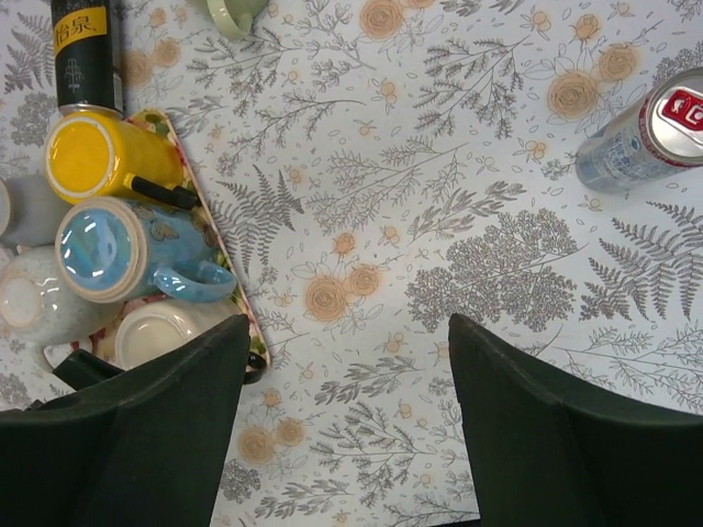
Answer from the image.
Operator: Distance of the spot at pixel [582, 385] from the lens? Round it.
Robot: 3in
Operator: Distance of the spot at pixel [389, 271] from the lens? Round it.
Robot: 16in
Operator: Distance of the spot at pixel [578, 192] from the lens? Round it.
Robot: 14in
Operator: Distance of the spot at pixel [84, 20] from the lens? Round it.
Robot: 16in
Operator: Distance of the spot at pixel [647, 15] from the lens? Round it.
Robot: 14in
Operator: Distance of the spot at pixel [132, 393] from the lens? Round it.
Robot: 3in
